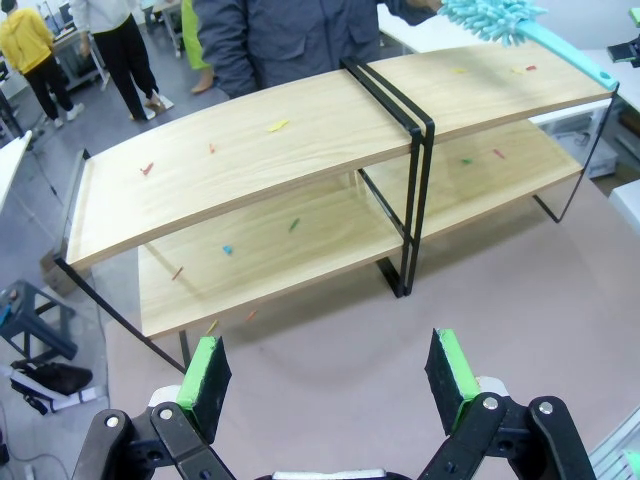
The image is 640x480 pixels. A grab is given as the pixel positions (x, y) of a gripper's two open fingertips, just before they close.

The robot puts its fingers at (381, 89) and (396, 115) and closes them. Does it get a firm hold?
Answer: No

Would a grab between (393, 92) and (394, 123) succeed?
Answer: No

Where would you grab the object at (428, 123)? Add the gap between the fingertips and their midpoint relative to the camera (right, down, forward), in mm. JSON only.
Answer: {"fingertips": [[364, 106], [412, 98]], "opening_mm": 62, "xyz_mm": [82, -171, 405]}

